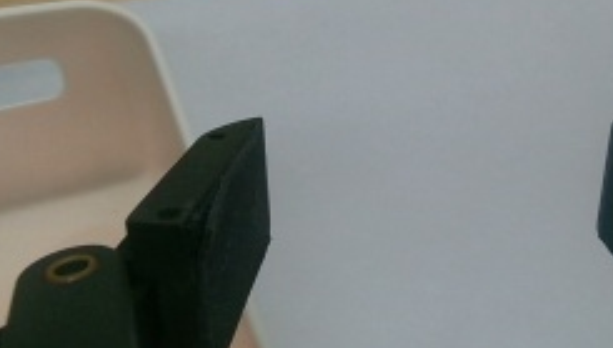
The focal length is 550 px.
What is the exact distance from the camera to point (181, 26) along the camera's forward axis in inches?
12.25

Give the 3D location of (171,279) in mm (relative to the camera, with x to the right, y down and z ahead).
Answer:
(-17, 14, 74)

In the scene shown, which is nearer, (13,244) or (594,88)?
(13,244)

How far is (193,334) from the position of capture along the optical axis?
3.00 inches

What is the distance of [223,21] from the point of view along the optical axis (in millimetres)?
317

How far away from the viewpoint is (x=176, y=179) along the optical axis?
83 mm

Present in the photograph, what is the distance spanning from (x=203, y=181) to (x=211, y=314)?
0.02 meters

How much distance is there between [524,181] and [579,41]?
0.14m

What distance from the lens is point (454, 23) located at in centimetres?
34.5

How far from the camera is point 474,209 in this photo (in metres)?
0.28

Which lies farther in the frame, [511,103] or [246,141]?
[511,103]

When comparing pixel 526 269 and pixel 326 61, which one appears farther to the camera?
pixel 326 61

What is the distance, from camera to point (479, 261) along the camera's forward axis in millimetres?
268

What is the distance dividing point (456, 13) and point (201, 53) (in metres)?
0.17

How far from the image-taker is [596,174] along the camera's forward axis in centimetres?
30.5

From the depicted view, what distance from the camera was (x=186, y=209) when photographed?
0.243 feet

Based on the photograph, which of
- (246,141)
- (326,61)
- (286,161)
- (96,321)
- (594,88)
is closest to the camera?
(96,321)

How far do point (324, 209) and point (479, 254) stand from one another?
82mm

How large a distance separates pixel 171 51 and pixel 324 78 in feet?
0.27

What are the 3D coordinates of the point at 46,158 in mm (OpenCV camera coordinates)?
(-102, -6, 230)

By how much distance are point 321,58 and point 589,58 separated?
0.625 ft

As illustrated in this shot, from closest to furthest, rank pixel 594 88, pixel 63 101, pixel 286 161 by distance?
pixel 63 101, pixel 286 161, pixel 594 88

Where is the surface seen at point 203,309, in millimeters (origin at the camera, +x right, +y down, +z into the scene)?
(-13, 18, 75)
